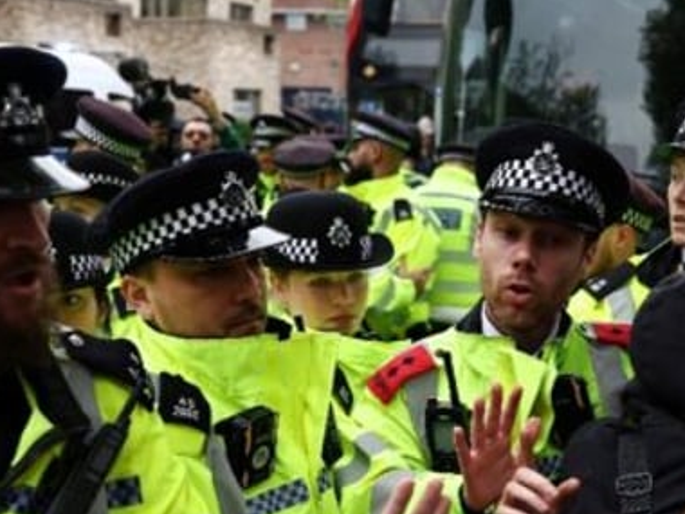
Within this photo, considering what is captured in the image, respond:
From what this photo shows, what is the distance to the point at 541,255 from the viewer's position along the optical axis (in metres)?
2.81

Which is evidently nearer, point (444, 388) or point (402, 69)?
point (444, 388)

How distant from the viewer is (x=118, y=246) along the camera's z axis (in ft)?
9.01

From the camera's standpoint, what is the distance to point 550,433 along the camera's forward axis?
262cm

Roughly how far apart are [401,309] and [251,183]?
3.23 metres

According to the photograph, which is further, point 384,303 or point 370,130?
point 370,130

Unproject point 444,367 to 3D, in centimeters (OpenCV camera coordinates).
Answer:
(25, 27, 271)

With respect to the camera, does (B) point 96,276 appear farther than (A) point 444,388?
Yes

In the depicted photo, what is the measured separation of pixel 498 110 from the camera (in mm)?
7178

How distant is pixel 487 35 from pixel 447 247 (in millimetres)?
1592

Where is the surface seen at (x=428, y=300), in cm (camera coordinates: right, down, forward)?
(50, 26, 643)

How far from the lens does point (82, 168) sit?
5.23m

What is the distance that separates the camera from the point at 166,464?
6.43 ft

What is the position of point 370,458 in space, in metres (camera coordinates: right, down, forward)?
(0.07, 0.47, 2.54)

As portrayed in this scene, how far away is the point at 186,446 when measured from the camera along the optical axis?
2.22m

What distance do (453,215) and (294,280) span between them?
2734 mm

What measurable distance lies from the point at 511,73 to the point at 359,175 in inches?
97.2

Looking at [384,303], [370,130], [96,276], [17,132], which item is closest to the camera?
[17,132]

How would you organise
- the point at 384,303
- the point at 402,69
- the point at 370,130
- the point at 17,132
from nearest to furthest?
the point at 17,132 → the point at 384,303 → the point at 370,130 → the point at 402,69

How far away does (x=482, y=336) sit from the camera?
2759mm

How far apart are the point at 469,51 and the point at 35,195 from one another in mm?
5746

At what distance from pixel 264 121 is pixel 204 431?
1019 cm

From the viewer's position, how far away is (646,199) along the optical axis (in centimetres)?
512
